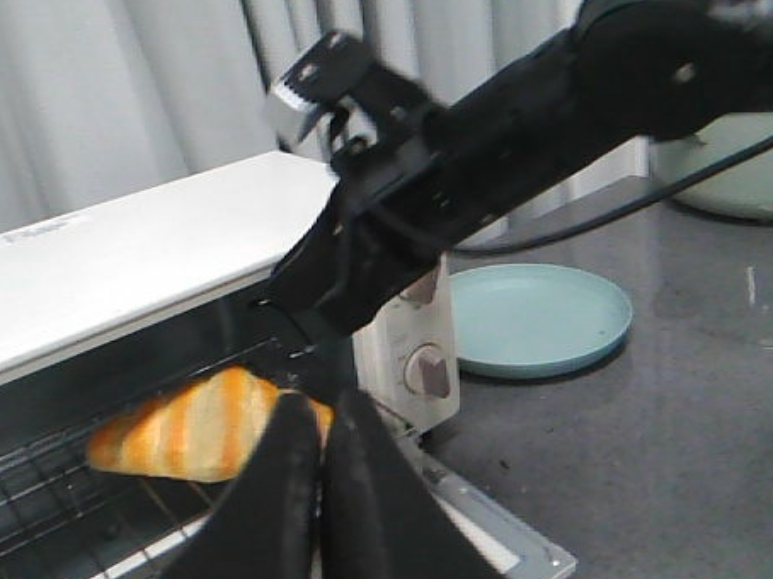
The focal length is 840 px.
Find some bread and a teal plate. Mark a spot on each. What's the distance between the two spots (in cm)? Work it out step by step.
Bread: pixel (194, 435), depth ≈ 48.5 cm
Teal plate: pixel (532, 321), depth ≈ 78.6 cm
Offset in the image plane ≈ 27.1 cm
Depth offset = 78.6 − 48.5 = 30.1 cm
Total distance = √(offset in the image plane² + depth offset²) = √(27.1² + 30.1²) = 40.5 cm
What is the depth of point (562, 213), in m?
1.050
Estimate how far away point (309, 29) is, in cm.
81.3
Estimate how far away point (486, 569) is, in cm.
7.2
